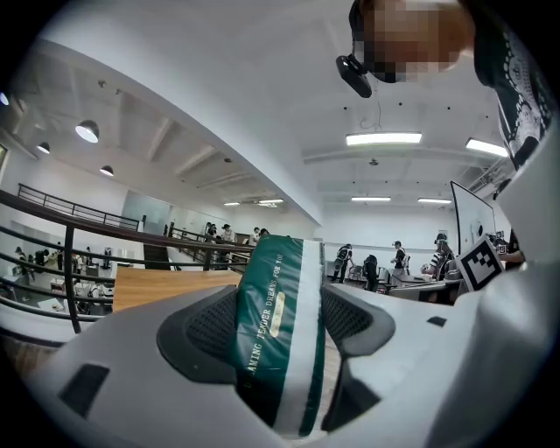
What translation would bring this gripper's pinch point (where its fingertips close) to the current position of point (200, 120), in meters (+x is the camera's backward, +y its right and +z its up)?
(-0.951, -0.834, 1.119)

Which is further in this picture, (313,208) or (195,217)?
(195,217)

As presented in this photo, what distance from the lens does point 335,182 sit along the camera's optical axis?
4307 mm

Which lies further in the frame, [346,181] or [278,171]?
[346,181]

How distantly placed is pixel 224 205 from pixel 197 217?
1.389m

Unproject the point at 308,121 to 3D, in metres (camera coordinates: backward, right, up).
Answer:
(-2.354, 0.606, 2.116)

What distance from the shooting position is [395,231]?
13.204ft

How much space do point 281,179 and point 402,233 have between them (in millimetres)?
4885

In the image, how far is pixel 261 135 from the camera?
1.930 m

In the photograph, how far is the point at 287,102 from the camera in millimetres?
2011

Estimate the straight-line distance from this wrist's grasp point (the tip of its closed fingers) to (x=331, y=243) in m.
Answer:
5.554

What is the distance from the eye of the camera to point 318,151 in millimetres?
3190

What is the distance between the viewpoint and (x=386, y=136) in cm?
143.6

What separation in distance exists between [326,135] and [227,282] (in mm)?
3311

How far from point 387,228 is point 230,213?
265.19 inches

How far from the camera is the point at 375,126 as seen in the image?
2004mm

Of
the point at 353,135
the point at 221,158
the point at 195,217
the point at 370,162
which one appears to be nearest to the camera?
the point at 353,135

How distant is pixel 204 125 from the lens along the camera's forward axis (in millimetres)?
1104

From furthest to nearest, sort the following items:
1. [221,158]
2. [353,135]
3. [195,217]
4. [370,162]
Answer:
1. [195,217]
2. [221,158]
3. [370,162]
4. [353,135]

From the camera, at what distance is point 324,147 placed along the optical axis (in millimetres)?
2992

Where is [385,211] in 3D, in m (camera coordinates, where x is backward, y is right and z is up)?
(-4.333, 4.113, 0.403)

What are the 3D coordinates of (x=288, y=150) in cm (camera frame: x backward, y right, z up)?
(-273.4, 19.4, 157.8)

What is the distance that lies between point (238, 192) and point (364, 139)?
5526 mm

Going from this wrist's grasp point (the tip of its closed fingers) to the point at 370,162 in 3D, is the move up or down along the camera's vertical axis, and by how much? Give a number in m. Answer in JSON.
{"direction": "up", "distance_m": 1.209}

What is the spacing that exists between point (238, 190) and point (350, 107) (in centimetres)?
538.6

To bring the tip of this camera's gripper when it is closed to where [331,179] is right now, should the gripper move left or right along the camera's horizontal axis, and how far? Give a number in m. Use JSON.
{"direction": "right", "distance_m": 1.745}

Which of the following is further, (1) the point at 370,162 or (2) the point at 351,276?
(2) the point at 351,276
